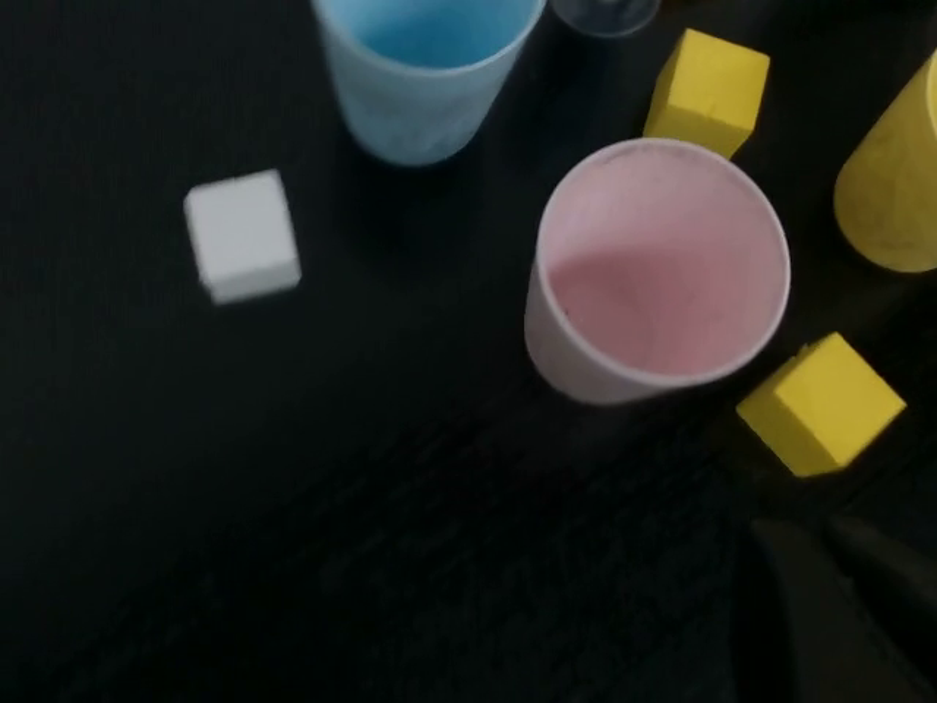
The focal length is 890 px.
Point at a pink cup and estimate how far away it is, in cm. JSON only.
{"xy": [658, 273], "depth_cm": 36.8}
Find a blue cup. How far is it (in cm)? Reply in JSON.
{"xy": [420, 72], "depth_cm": 29.3}
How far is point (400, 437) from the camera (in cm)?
35.5
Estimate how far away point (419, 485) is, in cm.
35.0
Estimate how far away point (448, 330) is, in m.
0.372
